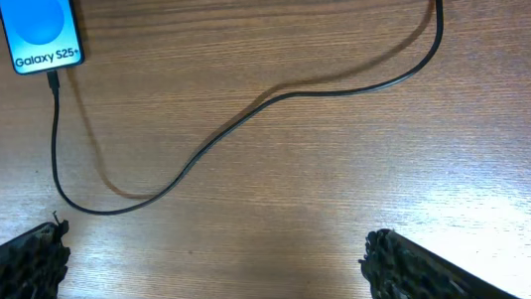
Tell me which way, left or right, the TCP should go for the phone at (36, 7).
From what I can see, left.
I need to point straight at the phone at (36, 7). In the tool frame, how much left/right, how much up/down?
It's 20.2 centimeters left and 4.3 centimeters up in the gripper's frame.
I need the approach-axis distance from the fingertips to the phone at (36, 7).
Approximately 29.7 centimeters.
